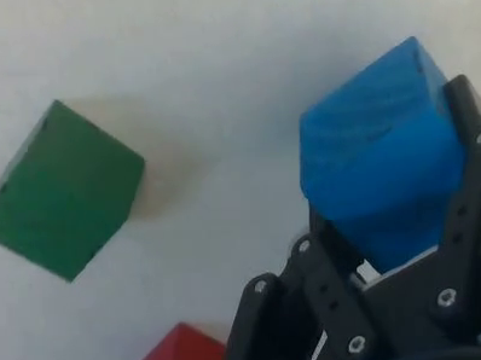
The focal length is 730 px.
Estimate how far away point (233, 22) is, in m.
0.314
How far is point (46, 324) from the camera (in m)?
0.427
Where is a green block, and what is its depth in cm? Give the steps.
Pixel: (63, 197)
Edge pixels: (24, 256), (107, 133)
Span in pixels = √((107 − 24)² + (256 − 133)²) = 148 px
Real span ≈ 6.8 cm
Depth = focal length × real span ÷ span in pixels = 730 × 6.8 ÷ 148 = 33.5 cm
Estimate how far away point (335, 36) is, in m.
0.317
